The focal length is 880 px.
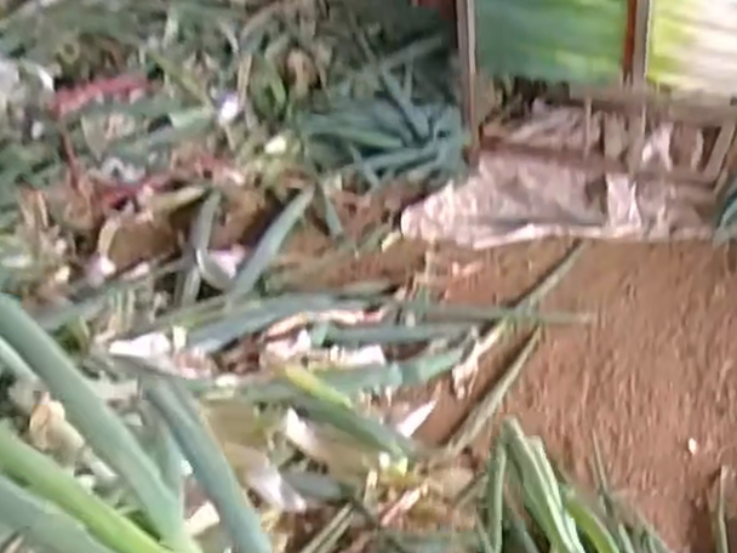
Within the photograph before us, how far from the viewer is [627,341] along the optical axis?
131.3cm

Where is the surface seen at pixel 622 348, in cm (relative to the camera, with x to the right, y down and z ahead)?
(38.5, 10.9, 130.2)

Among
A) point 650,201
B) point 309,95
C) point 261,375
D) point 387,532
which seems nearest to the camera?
point 387,532

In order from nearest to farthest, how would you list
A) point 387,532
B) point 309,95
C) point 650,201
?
1. point 387,532
2. point 650,201
3. point 309,95

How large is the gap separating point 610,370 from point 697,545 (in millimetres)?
341

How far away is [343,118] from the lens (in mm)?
1892

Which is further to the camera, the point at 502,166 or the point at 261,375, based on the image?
the point at 502,166

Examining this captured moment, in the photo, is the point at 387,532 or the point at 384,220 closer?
the point at 387,532

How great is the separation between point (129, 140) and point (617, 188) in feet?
3.120

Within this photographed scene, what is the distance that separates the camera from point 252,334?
4.472 ft

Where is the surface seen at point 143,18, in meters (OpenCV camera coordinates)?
(-0.430, -0.530, 2.064)

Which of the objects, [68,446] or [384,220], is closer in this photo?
[68,446]

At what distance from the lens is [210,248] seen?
1.645 m

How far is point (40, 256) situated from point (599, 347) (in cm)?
89.0

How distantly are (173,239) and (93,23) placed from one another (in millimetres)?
626

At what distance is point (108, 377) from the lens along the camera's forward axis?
1.239 m

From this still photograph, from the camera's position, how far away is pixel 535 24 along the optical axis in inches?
66.93

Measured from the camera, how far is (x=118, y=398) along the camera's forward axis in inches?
48.77

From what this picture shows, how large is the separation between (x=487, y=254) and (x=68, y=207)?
2.475 feet

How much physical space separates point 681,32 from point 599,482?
35.39 inches

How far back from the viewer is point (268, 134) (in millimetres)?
1921

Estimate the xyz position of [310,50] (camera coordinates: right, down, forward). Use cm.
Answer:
(-9.9, -47.8, 201.0)

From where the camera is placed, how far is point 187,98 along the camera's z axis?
195.8 cm
